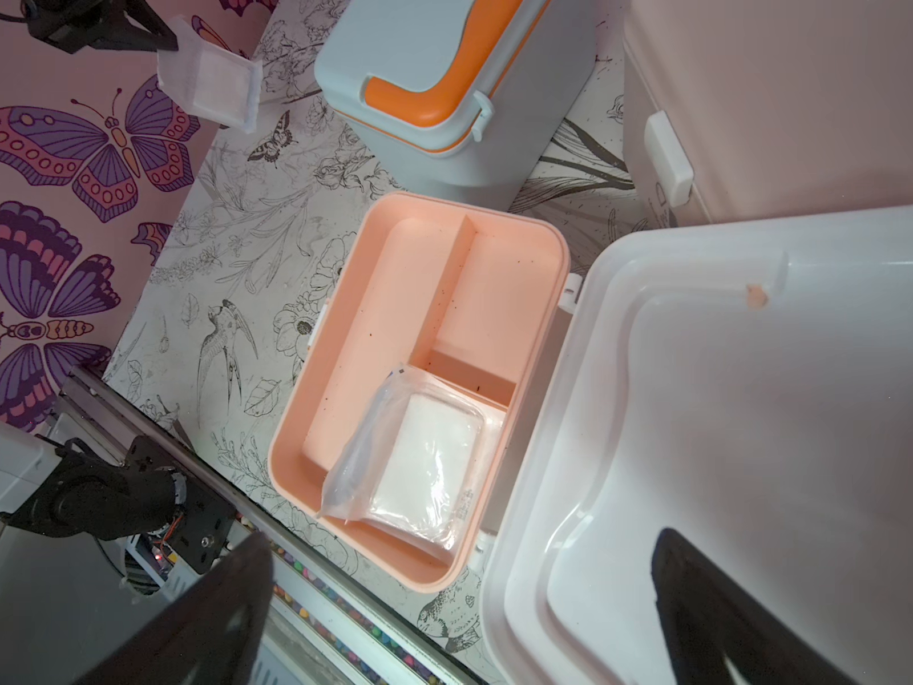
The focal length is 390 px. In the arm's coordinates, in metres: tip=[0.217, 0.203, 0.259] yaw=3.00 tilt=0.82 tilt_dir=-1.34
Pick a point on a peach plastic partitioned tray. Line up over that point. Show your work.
Peach plastic partitioned tray: at (452, 279)
Where the gripper would land: (548, 503)
Offset right in the picture ≈ -0.060 m
Offset up in the picture ≈ 0.136 m
Picture right, in the arm's axes = (cos(yaw), sin(yaw)) = (cos(3.00), sin(3.00)) = (-0.990, 0.141)
Picture up, in the arm's axes = (-sin(yaw), cos(yaw)) = (-0.141, -0.990)
Move = offset right × picture right + offset up × picture up = -0.060 × (-0.990, 0.141) + 0.136 × (-0.141, -0.990) = (0.040, -0.143) m
Target = tip + move = (0.217, 0.203) + (0.040, -0.143) = (0.257, 0.060) m
Distance to move = √(0.040² + (-0.143)²) = 0.148 m
Lined up already (within 0.02 m)? 0.148 ≥ 0.02, so no
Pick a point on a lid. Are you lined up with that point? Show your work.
Lid: at (407, 58)
Where the gripper would land: (548, 503)
Offset right in the picture ≈ -0.077 m
Offset up in the picture ≈ 0.281 m
Picture right, in the arm's axes = (cos(yaw), sin(yaw)) = (cos(3.00), sin(3.00)) = (-0.990, 0.141)
Picture up, in the arm's axes = (-sin(yaw), cos(yaw)) = (-0.141, -0.990)
Move = offset right × picture right + offset up × picture up = -0.077 × (-0.990, 0.141) + 0.281 × (-0.141, -0.990) = (0.037, -0.289) m
Target = tip + move = (0.217, 0.203) + (0.037, -0.289) = (0.254, -0.086) m
Distance to move = √(0.037² + (-0.289)²) = 0.291 m
Lined up (within 0.02 m)? 0.291 ≥ 0.02, so no
